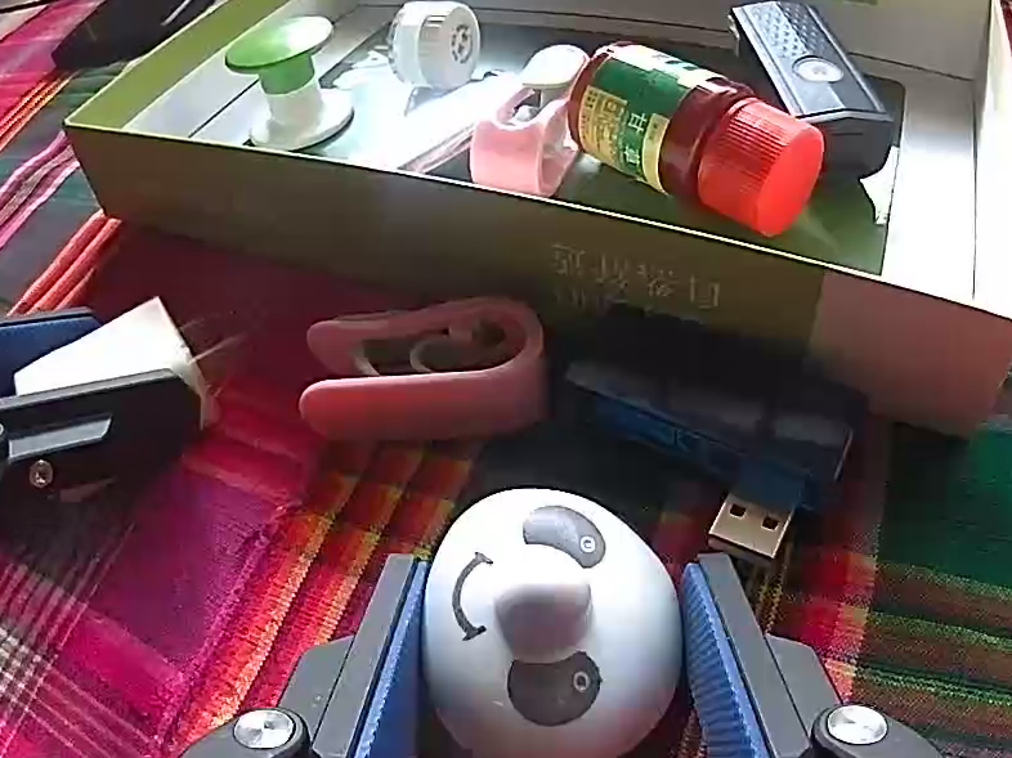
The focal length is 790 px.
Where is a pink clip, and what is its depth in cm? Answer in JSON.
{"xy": [451, 369], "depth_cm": 15.0}
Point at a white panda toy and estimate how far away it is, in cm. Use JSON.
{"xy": [551, 608], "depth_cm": 10.1}
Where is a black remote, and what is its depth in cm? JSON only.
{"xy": [787, 39], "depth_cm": 19.6}
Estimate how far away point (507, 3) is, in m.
0.265
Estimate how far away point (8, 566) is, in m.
0.143
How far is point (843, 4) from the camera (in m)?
0.218
